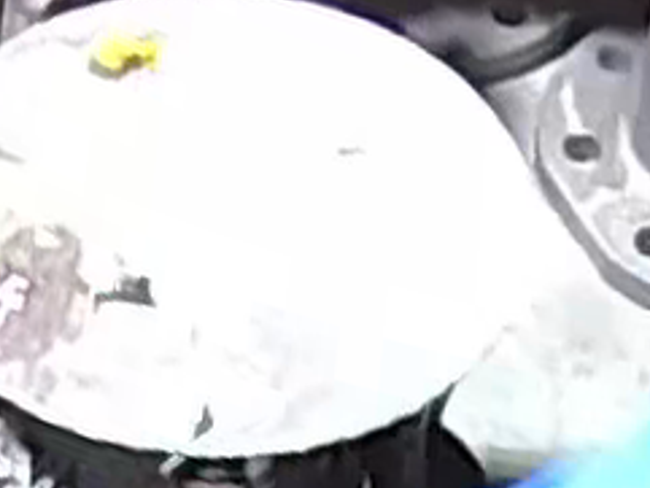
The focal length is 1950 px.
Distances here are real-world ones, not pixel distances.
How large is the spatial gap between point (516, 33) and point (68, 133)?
41.8cm

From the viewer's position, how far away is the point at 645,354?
0.827 meters

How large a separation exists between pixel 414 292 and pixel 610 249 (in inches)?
13.24

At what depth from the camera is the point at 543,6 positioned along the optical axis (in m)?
0.963

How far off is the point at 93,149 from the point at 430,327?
0.351 ft

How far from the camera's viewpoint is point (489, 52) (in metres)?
0.931

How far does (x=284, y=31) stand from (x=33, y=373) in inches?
5.58

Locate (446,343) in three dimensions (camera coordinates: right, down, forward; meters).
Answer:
(0.032, 0.026, 0.515)

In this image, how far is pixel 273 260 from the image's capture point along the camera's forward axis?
0.515m

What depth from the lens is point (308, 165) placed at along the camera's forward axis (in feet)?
1.764

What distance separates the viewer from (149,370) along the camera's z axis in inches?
19.33

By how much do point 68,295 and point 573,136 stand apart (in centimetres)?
43.1

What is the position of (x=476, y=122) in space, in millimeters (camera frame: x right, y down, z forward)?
(45, -36, 579)

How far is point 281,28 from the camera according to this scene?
57.8cm

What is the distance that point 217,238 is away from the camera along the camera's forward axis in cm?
51.5

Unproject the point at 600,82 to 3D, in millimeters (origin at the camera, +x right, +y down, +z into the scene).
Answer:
(133, -78, 938)

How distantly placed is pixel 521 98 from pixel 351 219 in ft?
1.301

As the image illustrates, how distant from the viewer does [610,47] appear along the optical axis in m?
0.920
